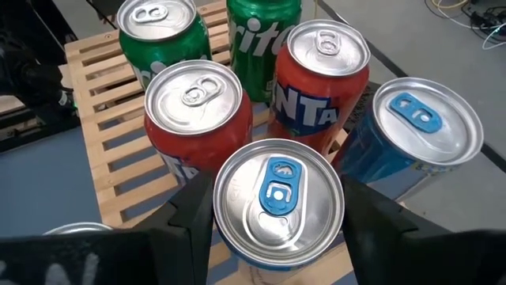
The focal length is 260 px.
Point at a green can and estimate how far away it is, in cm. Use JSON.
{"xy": [164, 36], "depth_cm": 16.7}
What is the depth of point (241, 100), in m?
0.139
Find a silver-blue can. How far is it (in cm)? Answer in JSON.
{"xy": [278, 198], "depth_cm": 9.4}
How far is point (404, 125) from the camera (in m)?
0.121
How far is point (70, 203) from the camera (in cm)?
40.3
